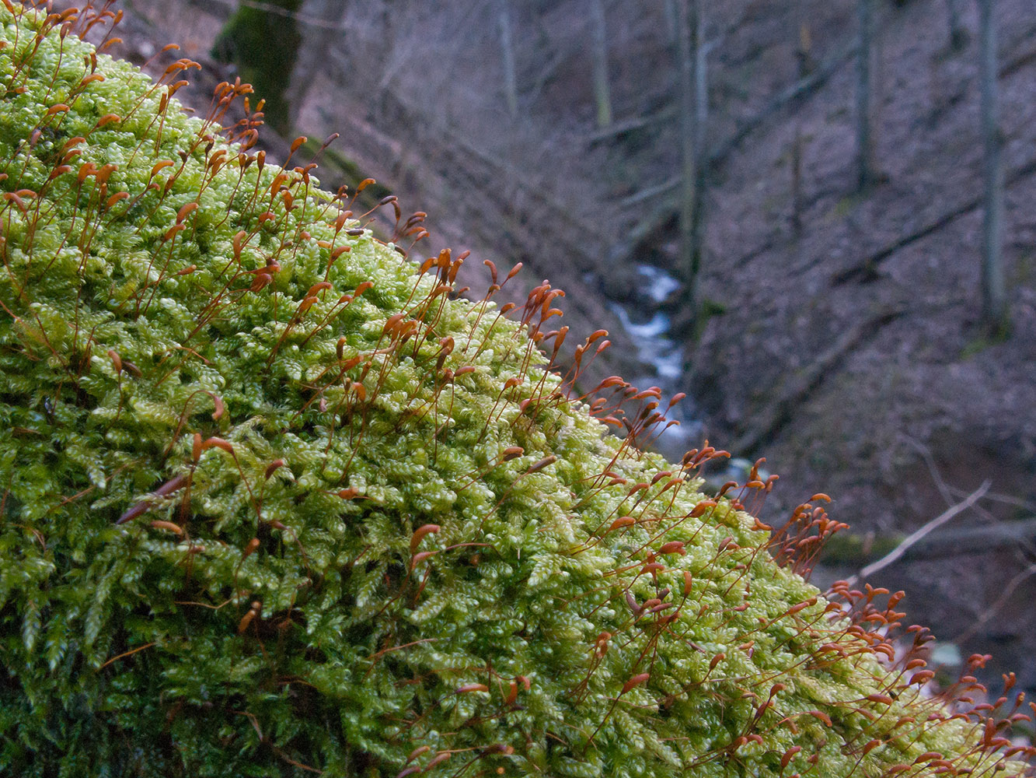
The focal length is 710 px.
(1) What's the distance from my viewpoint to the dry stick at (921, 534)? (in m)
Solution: 2.94m
